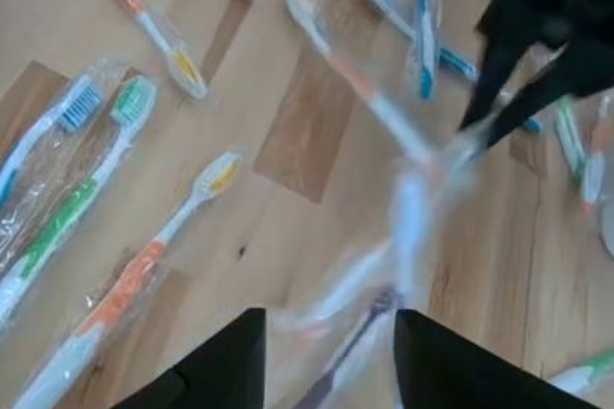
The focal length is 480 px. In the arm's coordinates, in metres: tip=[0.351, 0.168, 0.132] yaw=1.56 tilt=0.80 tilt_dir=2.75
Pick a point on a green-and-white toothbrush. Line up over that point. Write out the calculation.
Green-and-white toothbrush: at (131, 110)
Where the gripper would land: (203, 385)
Gap right in the picture ≈ -0.050 m
Gap up in the picture ≈ 0.137 m
Picture right, in the arm's axes = (cos(yaw), sin(yaw)) = (cos(1.56), sin(1.56)) = (0.011, 1.000)
Picture up, in the arm's axes = (-sin(yaw), cos(yaw)) = (-1.000, 0.011)
Move = gap right × picture right + gap up × picture up = -0.050 × (0.011, 1.000) + 0.137 × (-1.000, 0.011) = (-0.138, -0.048) m
Target = tip + move = (0.351, 0.168) + (-0.138, -0.048) = (0.213, 0.120) m
Distance to move = √((-0.138)² + (-0.048)²) = 0.146 m
Lined up before the move (within 0.02 m)? 0.146 ≥ 0.02, so no
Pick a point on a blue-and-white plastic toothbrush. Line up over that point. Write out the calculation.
Blue-and-white plastic toothbrush: at (75, 109)
Where the gripper would land: (203, 385)
Gap right in the picture ≈ -0.077 m
Gap up in the picture ≈ 0.133 m
Picture right, in the arm's axes = (cos(yaw), sin(yaw)) = (cos(1.56), sin(1.56)) = (0.011, 1.000)
Picture up, in the arm's axes = (-sin(yaw), cos(yaw)) = (-1.000, 0.011)
Move = gap right × picture right + gap up × picture up = -0.077 × (0.011, 1.000) + 0.133 × (-1.000, 0.011) = (-0.134, -0.076) m
Target = tip + move = (0.351, 0.168) + (-0.134, -0.076) = (0.217, 0.092) m
Distance to move = √((-0.134)² + (-0.076)²) = 0.154 m
Lined up before the move (within 0.02 m)? 0.154 ≥ 0.02, so no
